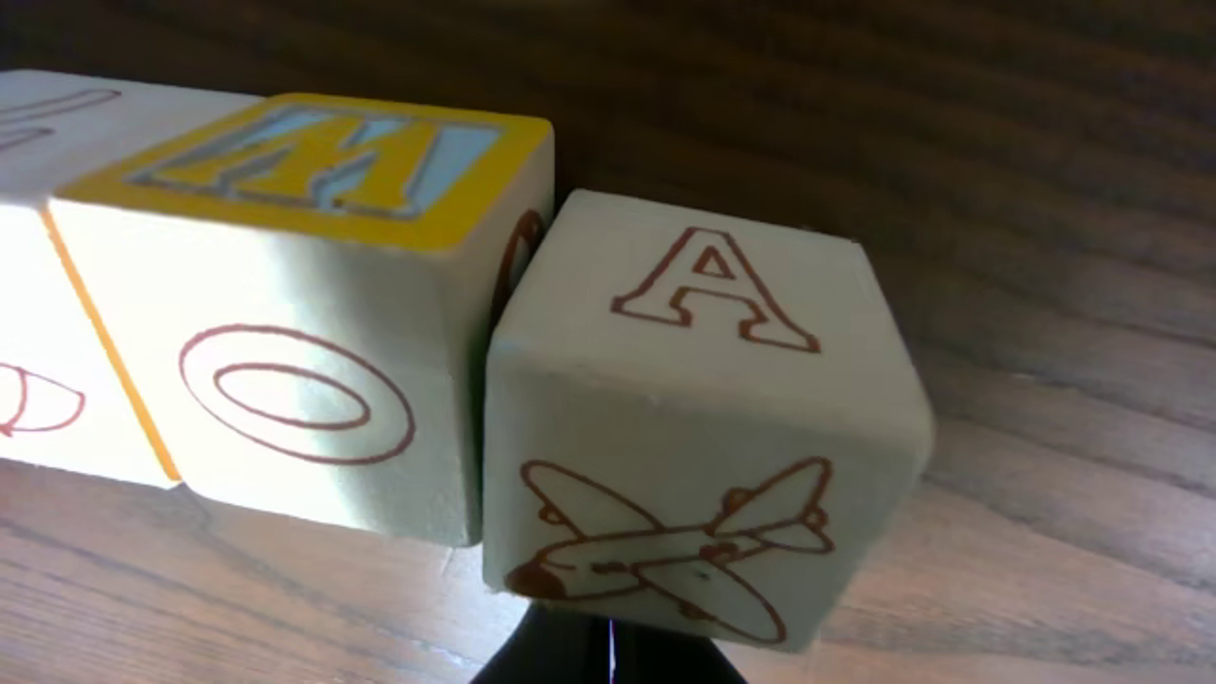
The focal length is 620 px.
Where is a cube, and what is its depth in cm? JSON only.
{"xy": [301, 246], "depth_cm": 4.1}
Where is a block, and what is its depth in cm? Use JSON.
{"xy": [711, 418], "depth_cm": 4.2}
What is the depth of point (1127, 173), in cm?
5.5
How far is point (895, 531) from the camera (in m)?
0.085
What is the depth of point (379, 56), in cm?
6.1
